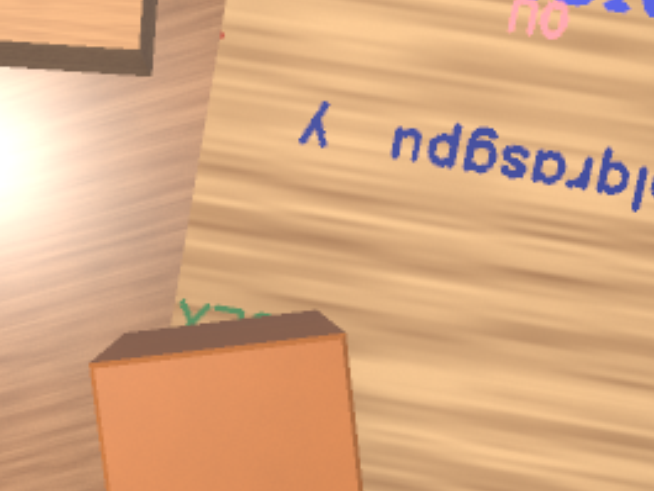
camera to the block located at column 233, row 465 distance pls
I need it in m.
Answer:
around 0.216 m
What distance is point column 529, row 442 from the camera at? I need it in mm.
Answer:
around 301 mm
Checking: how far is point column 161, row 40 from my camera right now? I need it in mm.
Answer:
around 293 mm
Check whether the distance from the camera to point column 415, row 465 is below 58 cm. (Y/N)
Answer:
Y
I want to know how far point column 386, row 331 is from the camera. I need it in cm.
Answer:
around 29.7 cm
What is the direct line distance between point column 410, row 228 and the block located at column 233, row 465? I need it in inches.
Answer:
around 4.1 in
